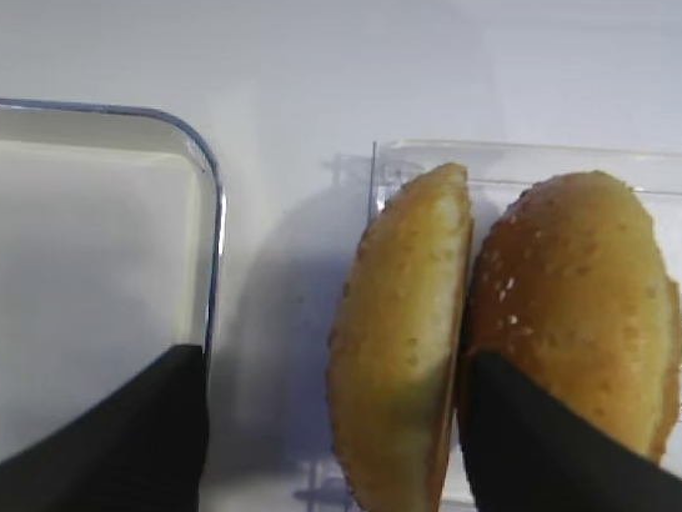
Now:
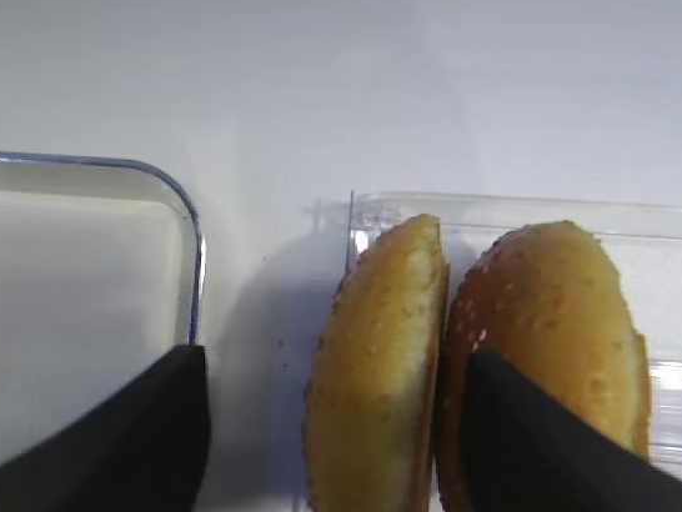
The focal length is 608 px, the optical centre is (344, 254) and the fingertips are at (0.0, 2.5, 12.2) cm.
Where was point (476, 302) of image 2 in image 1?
[503, 252]
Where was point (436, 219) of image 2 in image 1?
[463, 167]
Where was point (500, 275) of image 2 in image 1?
[529, 223]
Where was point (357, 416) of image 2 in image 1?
[384, 360]
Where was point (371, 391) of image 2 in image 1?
[398, 335]
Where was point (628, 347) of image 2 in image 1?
[662, 294]
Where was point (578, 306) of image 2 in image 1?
[611, 252]
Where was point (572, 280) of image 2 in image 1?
[605, 226]
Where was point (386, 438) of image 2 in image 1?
[413, 382]
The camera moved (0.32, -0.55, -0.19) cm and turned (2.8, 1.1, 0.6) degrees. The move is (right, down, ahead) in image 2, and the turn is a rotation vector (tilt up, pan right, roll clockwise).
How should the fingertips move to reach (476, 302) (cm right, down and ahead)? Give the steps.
In image 1: (503, 252)
Lens distortion: small
Corrected for the turn = (503, 252) rotated by (-2.8, -1.1, -0.6) degrees = (491, 280)
Shift in y = 280 - 302 = -22 px
Pixels from centre = 280 - 254 = 26 px
Depth = (focal length * move down - pixels from centre * move ahead) / shift = (608 * (-0.55) - 26 * (-0.19)) / (-22) = (-334.4 - (-4.94)) / (-22) = -329.46 / (-22) = 15.0 cm
Right of the camera = (x - centre x) * depth / focal length = (476 - 344) * 15.0 / 608 = 3.3 cm
Down from the camera = (y - centre y) * depth / focal length = (302 - 254) * 15.0 / 608 = 1.2 cm
Offset = (right, down, depth) - fingertips = (3.3, 1.2, 15.0) - (0.0, 2.5, 12.2) = (3.3, -1.3, 2.8) cm
Between the fingers? no
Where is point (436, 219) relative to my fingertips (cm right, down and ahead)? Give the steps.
In image 1: (463, 167)
Lens distortion: small
Corrected for the turn = (463, 167) rotated by (-2.8, -1.1, -0.6) degrees = (450, 196)
Shift in y = 196 - 219 = -23 px
Pixels from centre = 196 - 254 = -58 px
Depth = (focal length * move down - pixels from centre * move ahead) / shift = (608 * (-0.55) - (-58) * (-0.19)) / (-23) = (-334.4 - 11.02) / (-23) = -345.42 / (-23) = 15.0 cm
Right of the camera = (x - centre x) * depth / focal length = (436 - 344) * 15.0 / 608 = 2.3 cm
Down from the camera = (y - centre y) * depth / focal length = (219 - 254) * 15.0 / 608 = -0.9 cm
Offset = (right, down, depth) - fingertips = (2.3, -0.9, 15.0) - (0.0, 2.5, 12.2) = (2.3, -3.4, 2.8) cm
Between the fingers? no
